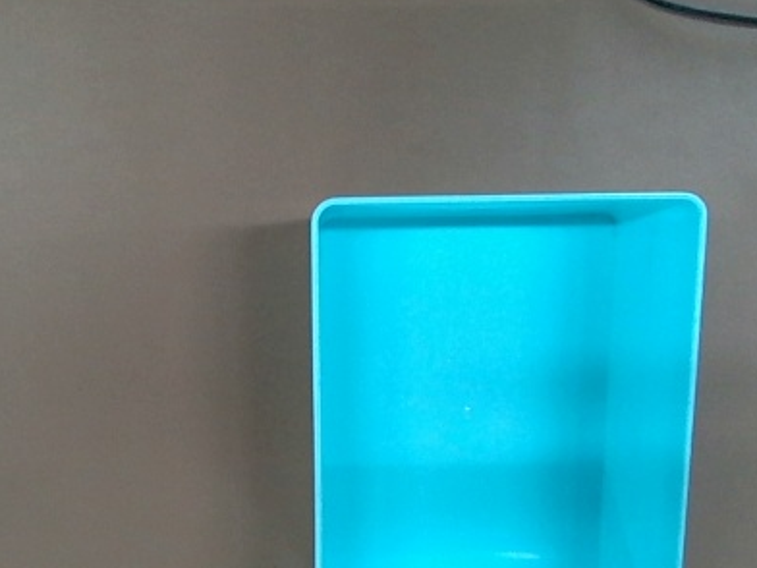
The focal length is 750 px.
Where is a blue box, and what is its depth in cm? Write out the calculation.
Position in the image: (508, 339)
Edges: (315, 440), (690, 436)
Size in pixels = √((690 - 315)² + (440 - 436)²) = 375 px
Real size ≈ 25.5 cm
Depth = focal length · real size / size in pixels = 750 · 25.5 / 375 = 51.0 cm
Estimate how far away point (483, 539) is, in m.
0.586
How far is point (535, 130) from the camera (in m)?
0.540
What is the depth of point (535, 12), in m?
0.528
